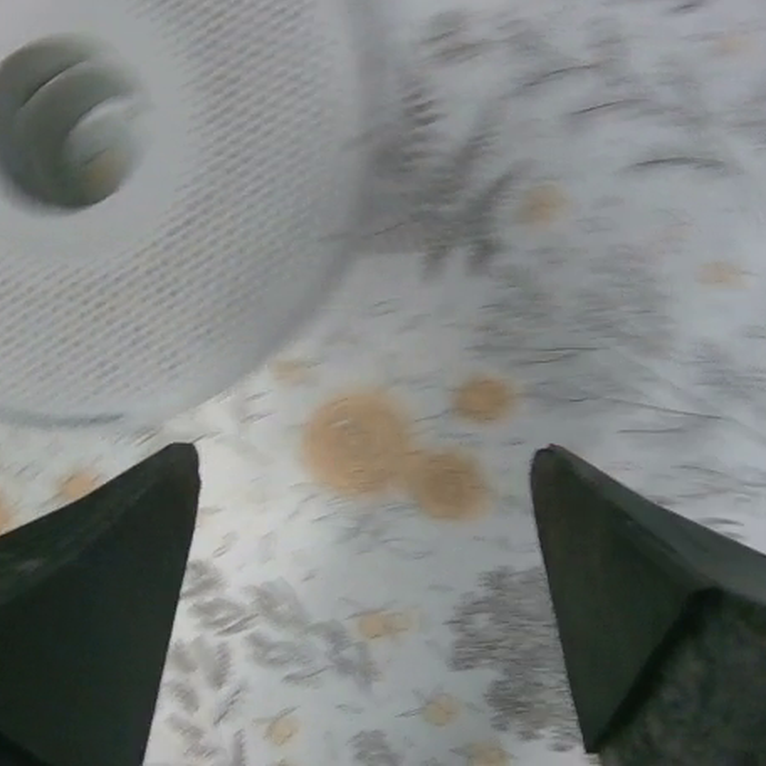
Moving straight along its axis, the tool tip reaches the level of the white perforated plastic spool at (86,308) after 3.3 in.
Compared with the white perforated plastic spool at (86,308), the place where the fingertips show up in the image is lower.
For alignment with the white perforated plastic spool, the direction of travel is left.
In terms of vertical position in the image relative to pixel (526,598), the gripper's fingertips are further up.
